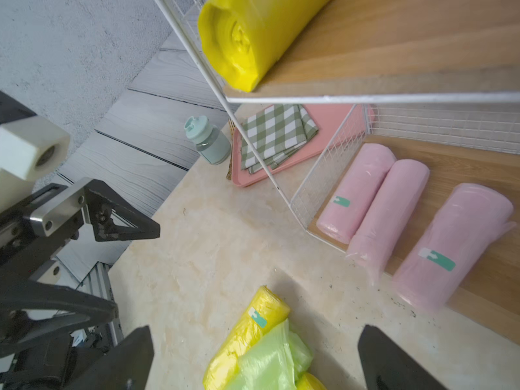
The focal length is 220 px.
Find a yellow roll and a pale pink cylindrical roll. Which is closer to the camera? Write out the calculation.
Yellow roll: at (247, 30), depth ≈ 11.2 cm
Pale pink cylindrical roll: at (344, 210), depth ≈ 27.9 cm
Comparison: 11.2 < 27.9
Closer: yellow roll
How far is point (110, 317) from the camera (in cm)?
15.4
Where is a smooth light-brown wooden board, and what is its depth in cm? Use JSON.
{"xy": [513, 294], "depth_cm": 20.4}
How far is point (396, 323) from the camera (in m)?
0.246
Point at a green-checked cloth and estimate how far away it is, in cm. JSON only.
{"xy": [279, 129], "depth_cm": 48.6}
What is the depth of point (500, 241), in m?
0.227
